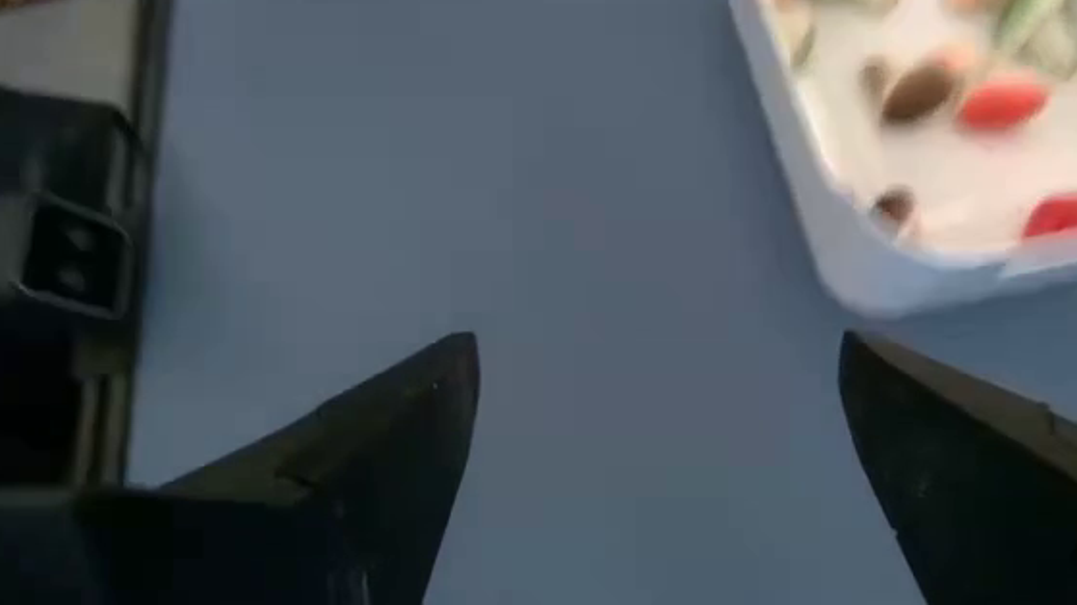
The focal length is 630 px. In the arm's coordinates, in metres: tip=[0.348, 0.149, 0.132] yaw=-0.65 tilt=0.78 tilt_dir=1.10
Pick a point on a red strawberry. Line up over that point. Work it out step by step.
Red strawberry: at (1070, 210)
Going straight down, the gripper lands at: (698, 446)
Error right in the picture: about 0.135 m
Error up in the picture: about 0.075 m
Picture right, in the arm's axes = (cos(yaw), sin(yaw)) = (cos(-0.65), sin(-0.65)) = (0.796, -0.605)
Picture up, in the arm's axes = (-sin(yaw), cos(yaw)) = (0.605, 0.796)
Move = error right * picture right + error up * picture up = 0.135 * (0.796, -0.605) + 0.075 * (0.605, 0.796) = (0.153, -0.022) m
Goal = tip + move = (0.348, 0.149) + (0.153, -0.022) = (0.501, 0.127) m
Length of the move = sqrt(0.153^2 + (-0.022)^2) = 0.155 m
Lined up already (within 0.02 m)? 0.155 >= 0.02, so no
